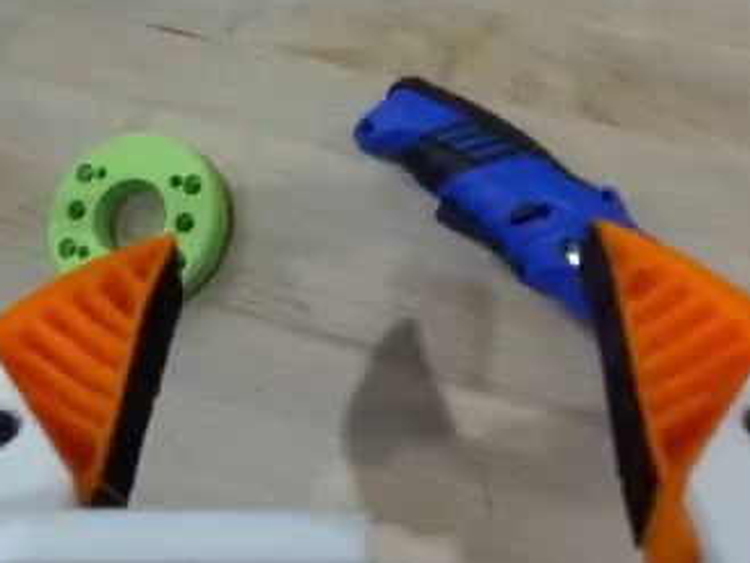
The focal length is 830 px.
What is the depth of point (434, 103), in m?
0.38
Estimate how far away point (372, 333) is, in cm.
39.6
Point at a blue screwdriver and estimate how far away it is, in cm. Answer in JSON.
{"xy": [495, 199], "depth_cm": 35.7}
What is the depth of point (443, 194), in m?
0.38
